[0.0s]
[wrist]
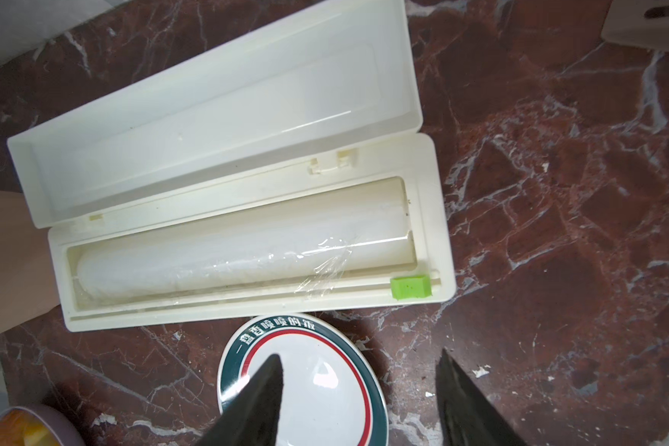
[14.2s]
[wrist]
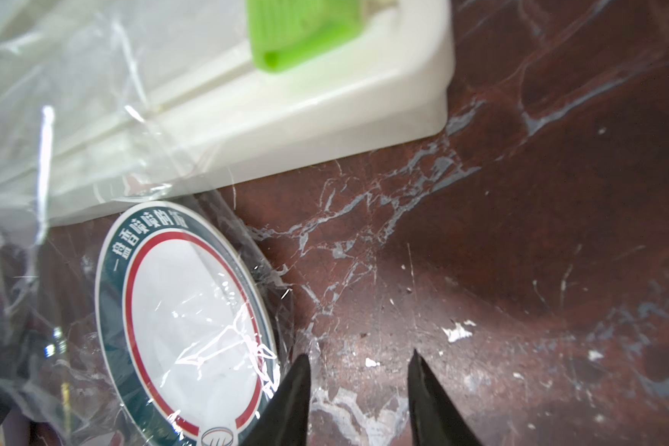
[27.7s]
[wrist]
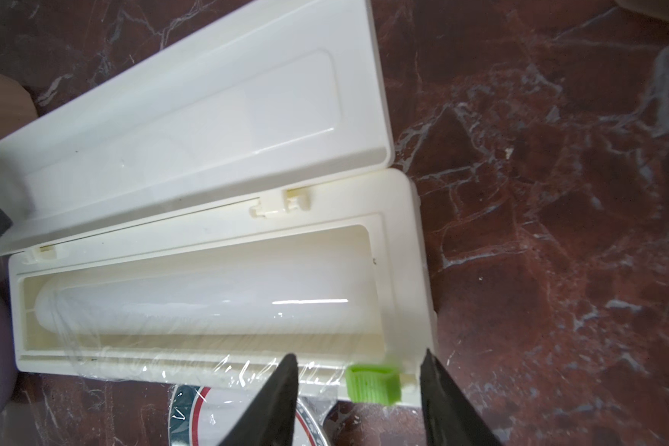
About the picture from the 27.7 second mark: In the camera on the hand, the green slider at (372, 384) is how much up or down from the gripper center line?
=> Down: 1 cm
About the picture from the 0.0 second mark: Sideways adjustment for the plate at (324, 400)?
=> Left: 3 cm
